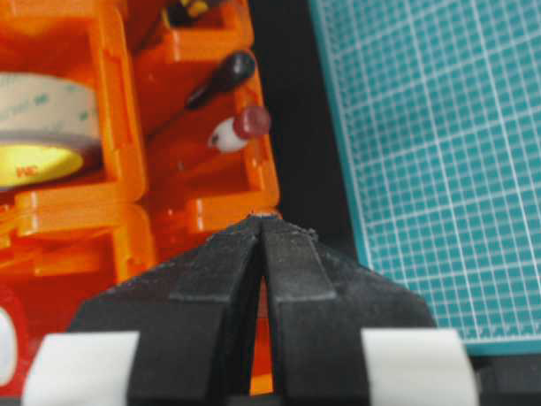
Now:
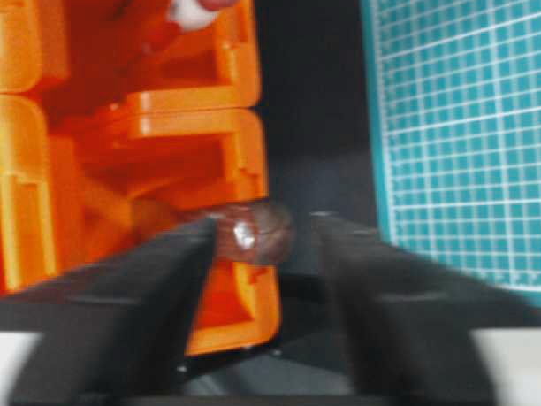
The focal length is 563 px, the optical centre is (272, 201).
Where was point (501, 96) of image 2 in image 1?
[451, 192]
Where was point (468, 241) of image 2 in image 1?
[439, 306]
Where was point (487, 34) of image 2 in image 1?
[433, 146]
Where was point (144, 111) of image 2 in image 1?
[199, 213]
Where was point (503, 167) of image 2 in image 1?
[459, 245]
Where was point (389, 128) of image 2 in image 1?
[367, 221]
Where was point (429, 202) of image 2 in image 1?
[405, 277]
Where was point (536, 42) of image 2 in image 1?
[472, 150]
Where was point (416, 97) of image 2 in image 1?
[385, 196]
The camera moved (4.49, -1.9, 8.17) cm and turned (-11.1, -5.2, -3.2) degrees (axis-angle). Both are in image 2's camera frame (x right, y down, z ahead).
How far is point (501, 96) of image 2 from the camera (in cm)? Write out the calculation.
Match in image 1: (451, 192)
Lens distortion: small
Without the rotation = (451, 192) rotated by (11.1, 5.2, 3.2) degrees = (517, 91)
Parallax in x = 517 - 501 = 16 px
Pixels from centre = 517 - 272 = 245 px
Depth = (focal length * move right - pixels from centre * move ahead) / parallax = (563 * 4.49 - 245 * 8.17) / 16 = (2527.87 - 2001.65) / 16 = 526.22 / 16 = 32.9 cm
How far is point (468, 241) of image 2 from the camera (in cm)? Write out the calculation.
Match in image 1: (439, 306)
Lens distortion: small
Without the rotation = (439, 306) rotated by (11.1, 5.2, 3.2) degrees = (489, 208)
Parallax in y = 208 - 241 = -33 px
Pixels from centre = 208 - 201 = 7 px
Depth = (focal length * move down - pixels from centre * move ahead) / parallax = (563 * (-1.9) - 7 * 8.17) / (-33) = (-1069.7 - 57.19) / (-33) = -1126.89 / (-33) = 34.1 cm
